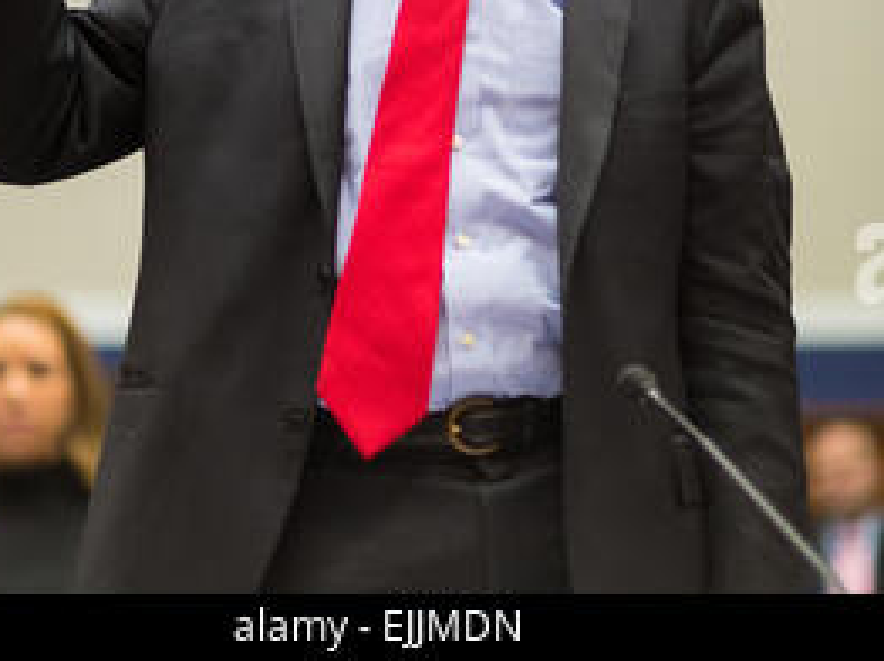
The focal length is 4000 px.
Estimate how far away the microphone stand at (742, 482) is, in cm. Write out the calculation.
Edges: (624, 368), (845, 590)
True size ≈ 22.3 cm
Apparent size = √((845 − 624)² + (590 − 368)²) = 313 px
Depth = focal length × true size ÷ apparent size = 4000 × 22.3 ÷ 313 = 285.0 cm
